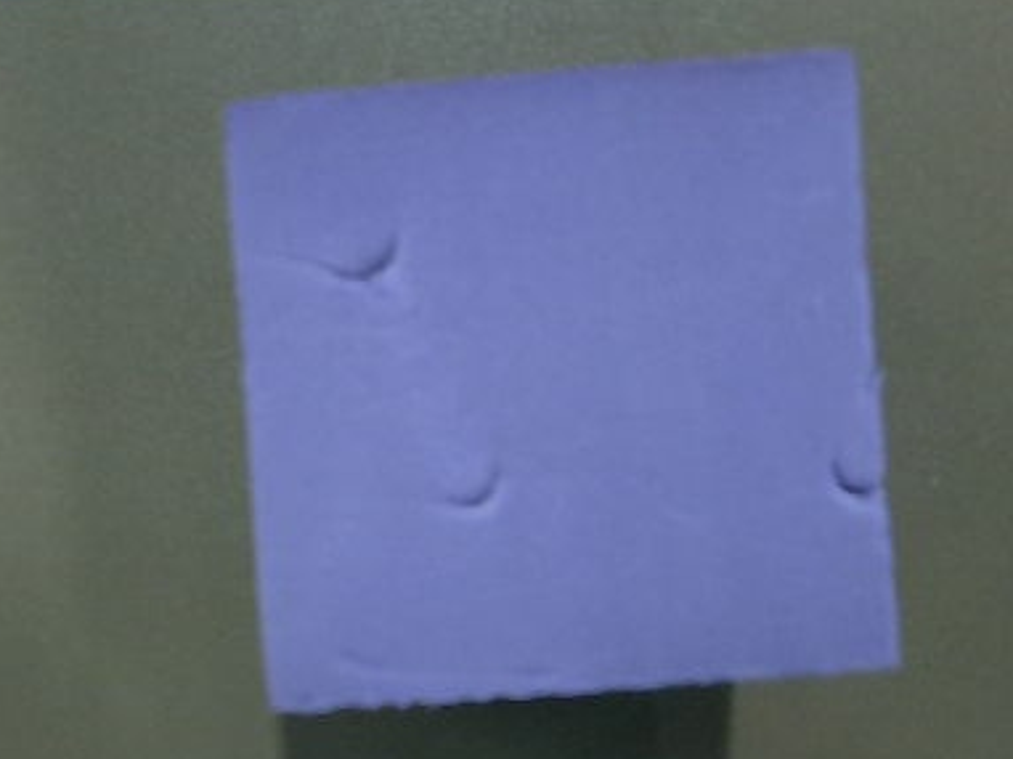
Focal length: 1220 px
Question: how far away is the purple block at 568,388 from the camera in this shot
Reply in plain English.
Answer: Somewhere near 12.1 centimeters.

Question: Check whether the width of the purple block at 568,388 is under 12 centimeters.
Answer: yes

